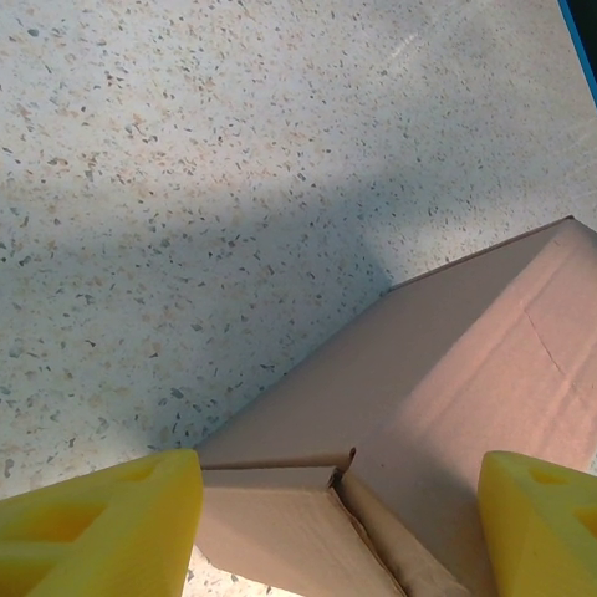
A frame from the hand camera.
> Gripper needs to face the paper box at (481, 361). What's the shift across and up/down? Measure in m.
0.04 m to the right, then 0.00 m up.
> Estimate the distance from the camera to the paper box at (481, 361). Measure in m.
Around 0.12 m.
